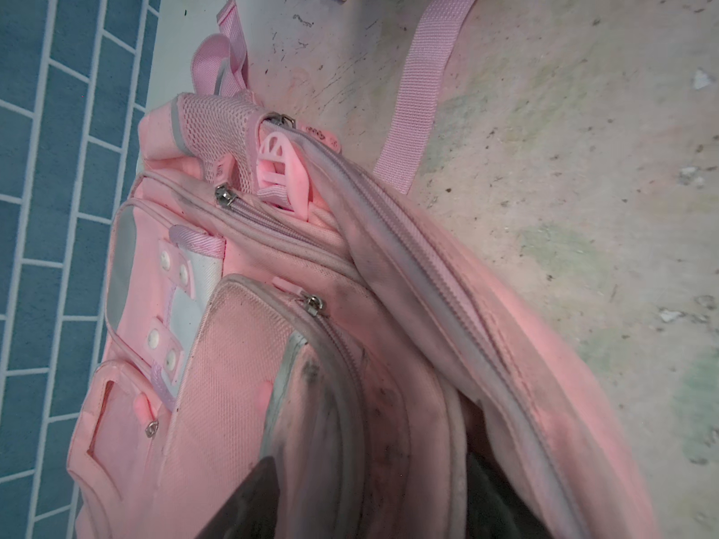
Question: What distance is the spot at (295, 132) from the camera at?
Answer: Around 14.6 cm

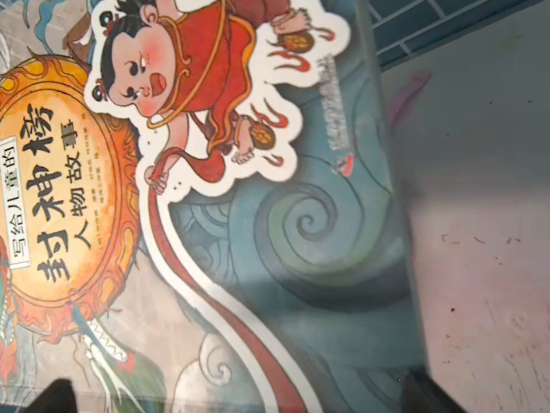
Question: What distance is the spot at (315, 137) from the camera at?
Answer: Around 11.0 cm

